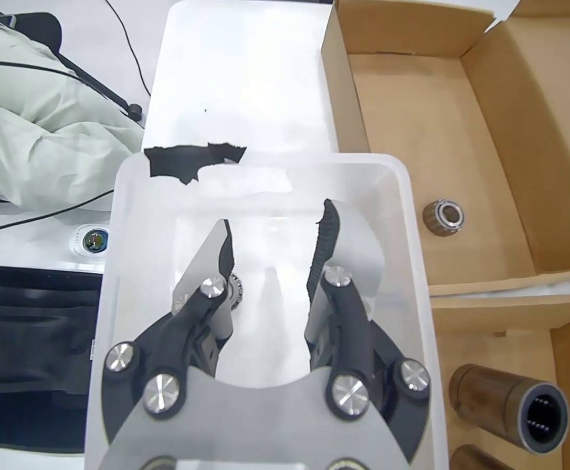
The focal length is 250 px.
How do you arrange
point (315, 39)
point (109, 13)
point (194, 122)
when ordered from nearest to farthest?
point (194, 122) < point (315, 39) < point (109, 13)

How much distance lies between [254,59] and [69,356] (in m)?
0.65

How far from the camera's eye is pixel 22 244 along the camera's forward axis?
417 millimetres

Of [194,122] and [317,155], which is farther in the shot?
[194,122]

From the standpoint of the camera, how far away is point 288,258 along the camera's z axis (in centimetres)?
24.8

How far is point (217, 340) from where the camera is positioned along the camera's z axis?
0.286 ft

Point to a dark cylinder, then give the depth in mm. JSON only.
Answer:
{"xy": [508, 405], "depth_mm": 176}

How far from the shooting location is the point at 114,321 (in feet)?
0.48

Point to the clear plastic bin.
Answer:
[415,249]

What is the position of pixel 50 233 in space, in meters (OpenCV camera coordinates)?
(-0.445, -0.001, 0.430)

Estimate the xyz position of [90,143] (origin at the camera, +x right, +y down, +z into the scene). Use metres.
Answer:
(-0.365, -0.169, 0.425)

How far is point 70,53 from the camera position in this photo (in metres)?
0.90

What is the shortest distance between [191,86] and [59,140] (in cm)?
31.4

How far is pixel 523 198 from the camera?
0.893 feet

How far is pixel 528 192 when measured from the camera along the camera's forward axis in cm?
26.7

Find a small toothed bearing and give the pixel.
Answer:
(237,291)

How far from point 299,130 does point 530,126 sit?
25.3cm

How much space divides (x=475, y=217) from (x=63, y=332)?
2.399 feet

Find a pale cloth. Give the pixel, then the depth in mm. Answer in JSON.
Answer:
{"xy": [18, 128], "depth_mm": 357}

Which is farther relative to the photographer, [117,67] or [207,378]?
[117,67]

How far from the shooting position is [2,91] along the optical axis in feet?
1.18
